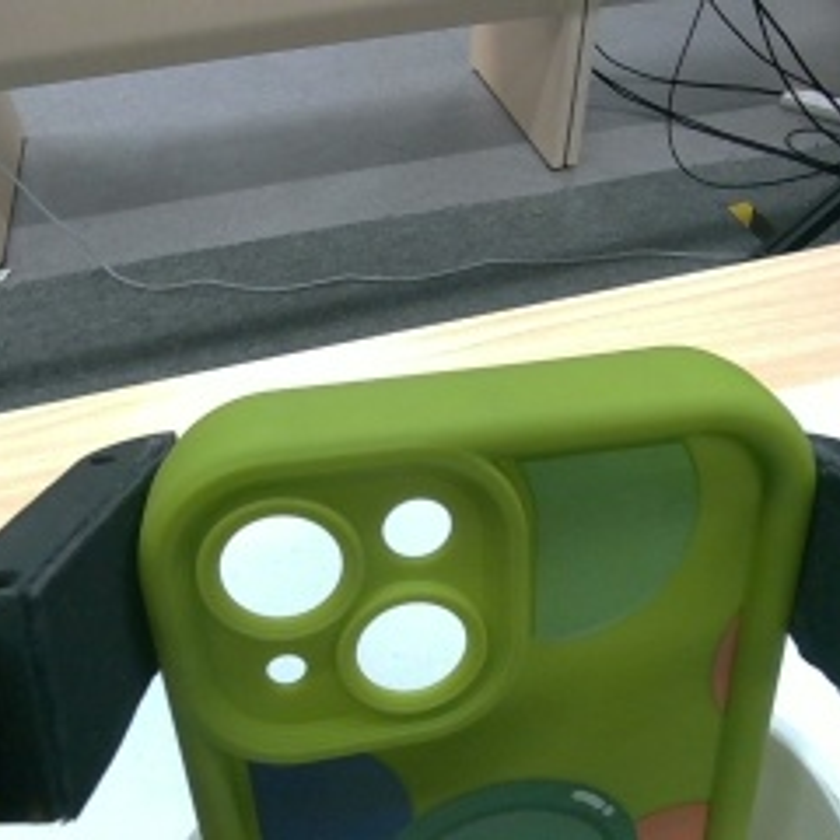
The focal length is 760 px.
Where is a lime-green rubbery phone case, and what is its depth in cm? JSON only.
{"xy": [470, 558], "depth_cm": 8.5}
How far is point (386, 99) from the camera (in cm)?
192.4
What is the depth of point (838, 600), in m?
0.085
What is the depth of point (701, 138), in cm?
172.7
